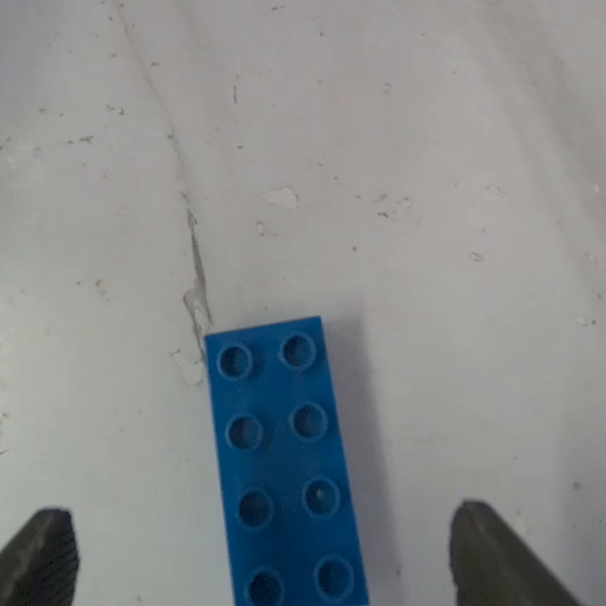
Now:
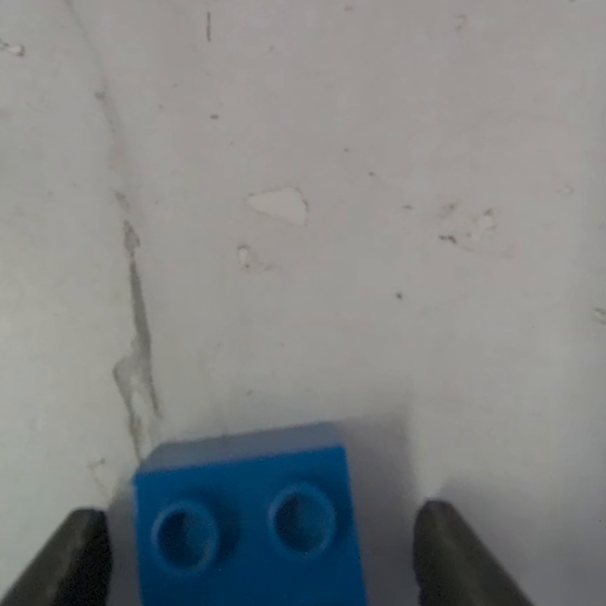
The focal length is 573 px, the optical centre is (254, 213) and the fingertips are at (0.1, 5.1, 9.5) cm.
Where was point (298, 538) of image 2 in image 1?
[296, 360]
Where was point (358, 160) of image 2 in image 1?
[327, 170]
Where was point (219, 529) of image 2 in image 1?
[253, 357]
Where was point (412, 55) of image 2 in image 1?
[358, 108]
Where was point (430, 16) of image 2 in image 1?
[368, 85]
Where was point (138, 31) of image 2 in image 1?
[192, 98]
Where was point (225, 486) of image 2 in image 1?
[255, 337]
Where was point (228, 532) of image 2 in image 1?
[258, 359]
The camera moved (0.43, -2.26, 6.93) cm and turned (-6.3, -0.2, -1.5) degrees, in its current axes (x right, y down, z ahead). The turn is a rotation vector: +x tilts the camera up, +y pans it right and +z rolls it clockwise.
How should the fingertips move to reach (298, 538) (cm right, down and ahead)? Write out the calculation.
Same point in image 1: (296, 360)
Lens distortion: small
Corrected for the turn = (296, 360) rotated by (6.3, 0.2, 1.5) degrees = (294, 296)
Parallax in y = 296 - 538 = -242 px
Pixels from centre = 296 - 213 = 83 px
Depth = (focal length · move down - pixels from centre · move ahead) / parallax = (573 · (-2.26) - 83 · 6.93) / (-242) = (-1294.98 - 575.19) / (-242) = -1870.17 / (-242) = 7.7 cm
Right of the camera ≈ 0.6 cm
Down from the camera ≈ 4.1 cm
Offset = (right, down, depth) - fingertips = (0.6, 4.1, 7.7) - (0.1, 5.1, 9.5) = (0.5, -1.0, -1.8) cm
Between the fingers? maybe
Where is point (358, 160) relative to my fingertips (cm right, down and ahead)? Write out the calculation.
Same point in image 1: (327, 170)
Lens distortion: small
Corrected for the turn = (327, 170) rotated by (6.3, 0.2, 1.5) degrees = (332, 108)
Parallax in y = 108 - 160 = -52 px
Pixels from centre = 108 - 213 = -105 px
Depth = (focal length · move down - pixels from centre · move ahead) / parallax = (573 · (-2.26) - (-105) · 6.93) / (-52) = (-1294.98 - (-727.65)) / (-52) = -567.33 / (-52) = 10.9 cm
Right of the camera = (x - centre x) · depth / focal length = (358 - 254) · 10.9 / 573 = 2.0 cm
Down from the camera = (y - centre y) · depth / focal length = (160 - 213) · 10.9 / 573 = -1.0 cm
Offset = (right, down, depth) - fingertips = (2.0, -1.0, 10.9) - (0.1, 5.1, 9.5) = (1.9, -6.1, 1.4) cm
Between the fingers? no
